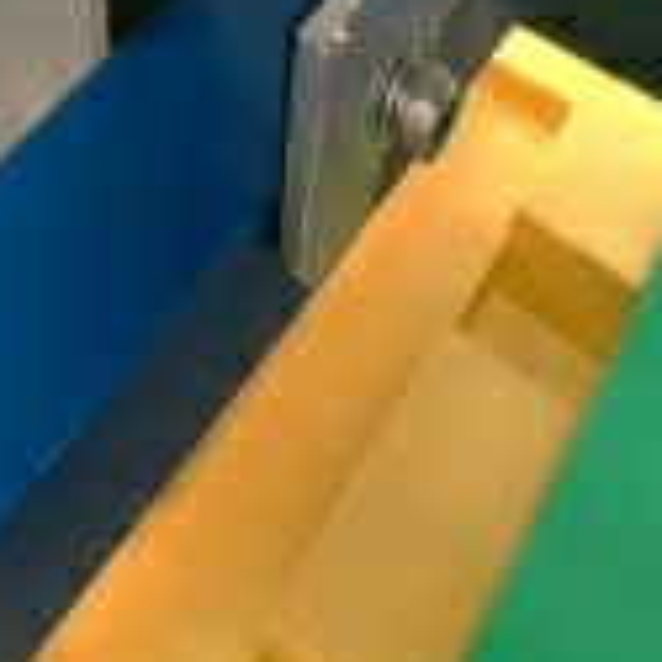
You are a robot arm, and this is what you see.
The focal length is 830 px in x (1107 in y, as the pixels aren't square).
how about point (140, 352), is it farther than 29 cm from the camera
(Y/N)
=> N
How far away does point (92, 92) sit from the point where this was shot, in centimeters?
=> 14 cm, roughly.
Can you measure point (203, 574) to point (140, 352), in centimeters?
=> Roughly 7 cm.
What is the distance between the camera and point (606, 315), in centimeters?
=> About 22 cm from the camera.
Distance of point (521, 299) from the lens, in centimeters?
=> I'd estimate 23 cm.
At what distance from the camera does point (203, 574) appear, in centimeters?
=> Roughly 18 cm from the viewpoint.
